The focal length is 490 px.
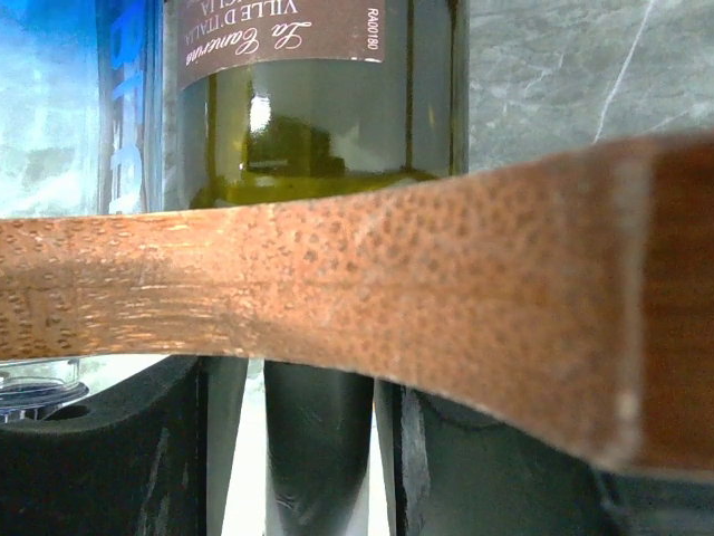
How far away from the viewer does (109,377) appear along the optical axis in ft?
1.015

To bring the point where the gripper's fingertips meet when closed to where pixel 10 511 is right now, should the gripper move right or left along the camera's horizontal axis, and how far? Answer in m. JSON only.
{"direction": "left", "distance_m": 0.018}

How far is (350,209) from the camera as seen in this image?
0.076 m

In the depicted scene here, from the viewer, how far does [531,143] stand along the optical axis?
273 mm

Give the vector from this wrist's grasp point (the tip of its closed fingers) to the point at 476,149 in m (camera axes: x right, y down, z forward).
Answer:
(0.083, -0.085, 0.130)

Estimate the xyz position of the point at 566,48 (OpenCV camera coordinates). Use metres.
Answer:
(0.115, -0.121, 0.271)

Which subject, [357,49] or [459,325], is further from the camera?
[357,49]

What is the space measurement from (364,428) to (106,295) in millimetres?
68

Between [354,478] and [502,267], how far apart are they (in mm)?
77

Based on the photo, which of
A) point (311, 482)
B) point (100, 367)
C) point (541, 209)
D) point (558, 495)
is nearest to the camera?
point (558, 495)

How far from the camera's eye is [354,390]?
0.374 ft

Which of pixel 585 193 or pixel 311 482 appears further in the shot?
pixel 311 482

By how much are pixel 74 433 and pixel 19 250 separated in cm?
4.8

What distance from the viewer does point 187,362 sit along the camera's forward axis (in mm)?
100

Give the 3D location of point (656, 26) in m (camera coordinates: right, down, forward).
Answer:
(0.158, -0.128, 0.263)

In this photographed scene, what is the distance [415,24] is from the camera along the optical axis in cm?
10.5

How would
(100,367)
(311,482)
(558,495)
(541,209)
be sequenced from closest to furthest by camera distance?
(558,495) < (541,209) < (311,482) < (100,367)

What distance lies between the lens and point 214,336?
0.281ft

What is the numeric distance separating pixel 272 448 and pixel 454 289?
0.240 ft

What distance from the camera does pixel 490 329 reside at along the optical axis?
0.064 metres

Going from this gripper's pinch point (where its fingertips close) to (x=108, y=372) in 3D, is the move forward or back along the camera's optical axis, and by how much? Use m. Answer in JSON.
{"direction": "forward", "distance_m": 0.160}

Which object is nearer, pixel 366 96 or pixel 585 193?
pixel 585 193

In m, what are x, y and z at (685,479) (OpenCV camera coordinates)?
(0.021, 0.014, 0.032)

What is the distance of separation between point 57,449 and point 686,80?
316 millimetres

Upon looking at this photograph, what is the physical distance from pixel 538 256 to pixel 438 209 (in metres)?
0.015

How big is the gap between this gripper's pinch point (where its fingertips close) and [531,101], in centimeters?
20.1

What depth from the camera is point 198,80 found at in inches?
4.10
